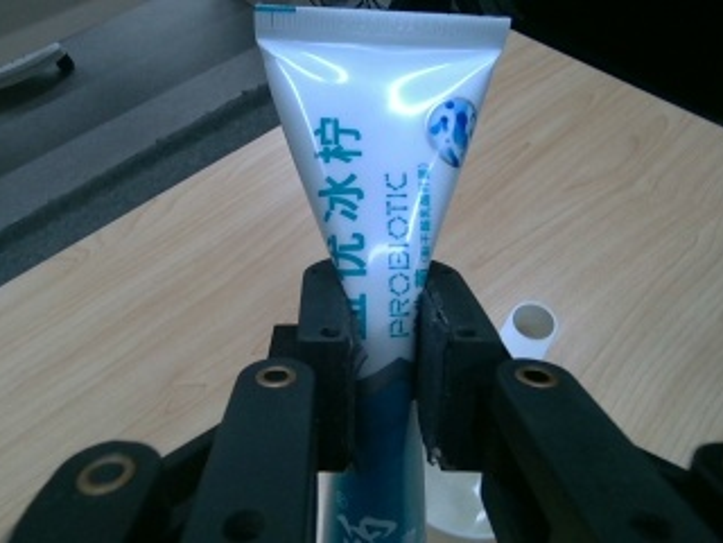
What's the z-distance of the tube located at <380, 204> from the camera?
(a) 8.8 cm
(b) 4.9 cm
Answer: (a) 8.8 cm
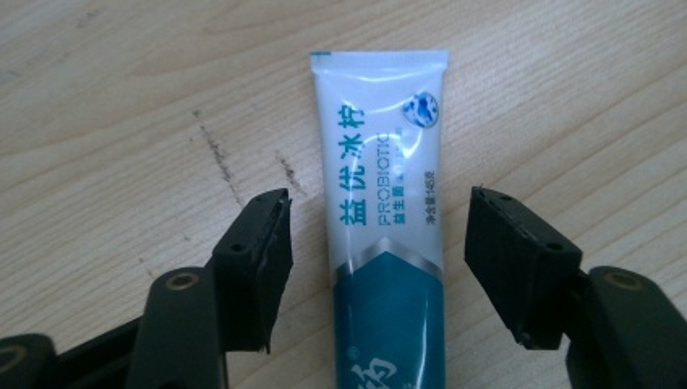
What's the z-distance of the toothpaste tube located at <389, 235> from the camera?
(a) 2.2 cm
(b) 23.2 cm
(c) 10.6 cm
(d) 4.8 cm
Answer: (c) 10.6 cm
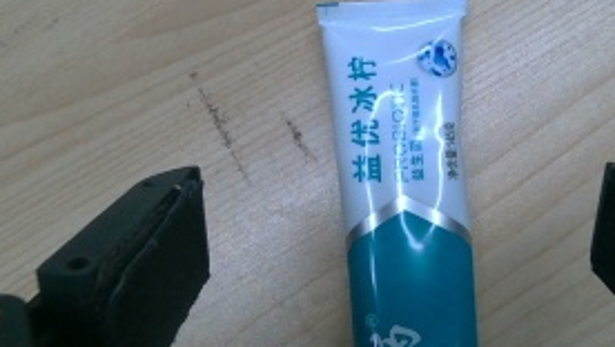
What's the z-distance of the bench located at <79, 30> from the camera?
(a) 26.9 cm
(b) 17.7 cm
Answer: (b) 17.7 cm
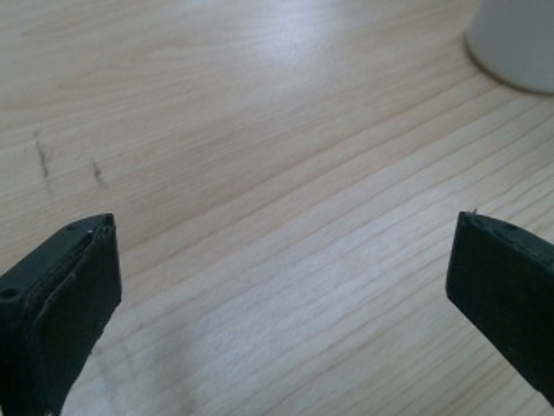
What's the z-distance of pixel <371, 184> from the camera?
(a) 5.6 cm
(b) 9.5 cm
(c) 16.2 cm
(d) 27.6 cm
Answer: (c) 16.2 cm
